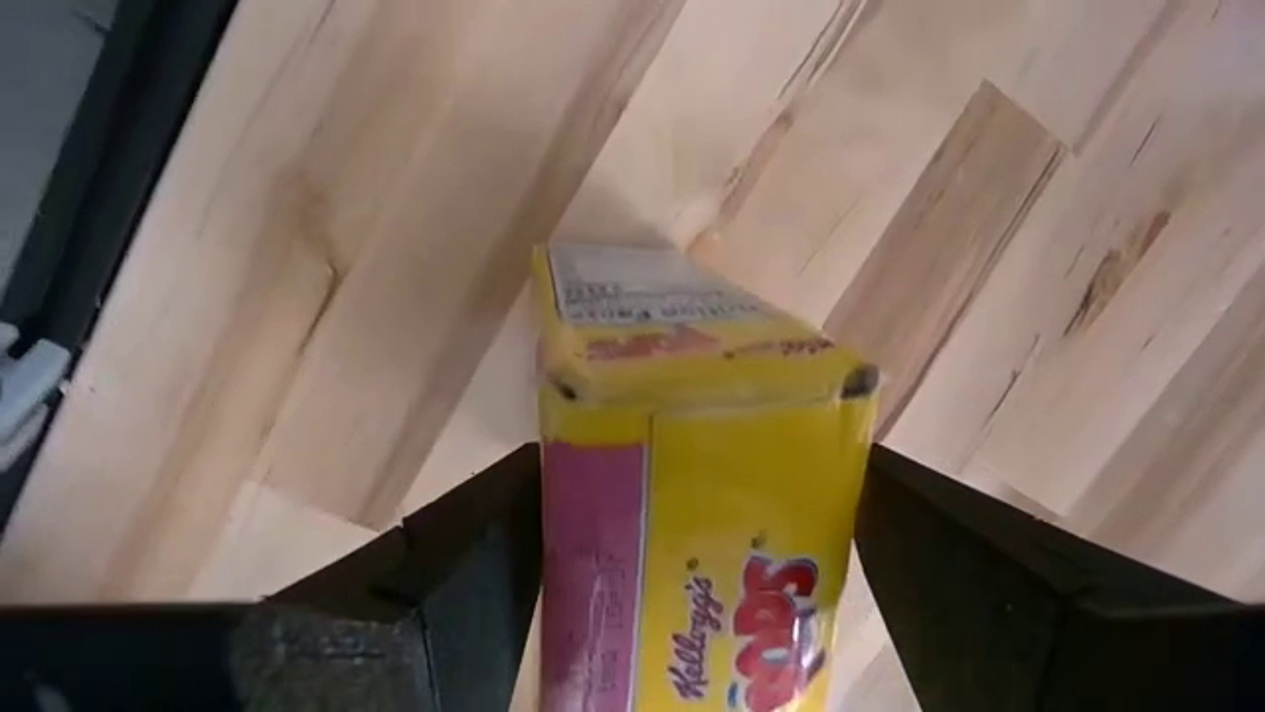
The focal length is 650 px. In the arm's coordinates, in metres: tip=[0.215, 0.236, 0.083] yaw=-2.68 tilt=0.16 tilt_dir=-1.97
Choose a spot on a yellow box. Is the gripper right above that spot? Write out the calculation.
Yellow box: at (708, 404)
Spot straight below the gripper: (709, 464)
Gap right in the image ~ -0.007 m
Gap up in the image ~ 0.020 m
Image right, in the arm's axes = (cos(yaw), sin(yaw)) = (cos(-2.68), sin(-2.68)) = (-0.895, -0.445)
Image up, in the arm's axes = (-sin(yaw), cos(yaw)) = (0.445, -0.895)
Move = gap right * image right + gap up * image up = -0.007 * (-0.895, -0.445) + 0.020 * (0.445, -0.895) = (0.015, -0.015) m
Goal = tip + move = (0.215, 0.236) + (0.015, -0.015) = (0.230, 0.221) m
Length of the move = sqrt(0.015**2 + (-0.015)**2) = 0.021 m
Lined up (within 0.02 m)? 0.021 >= 0.02, so no
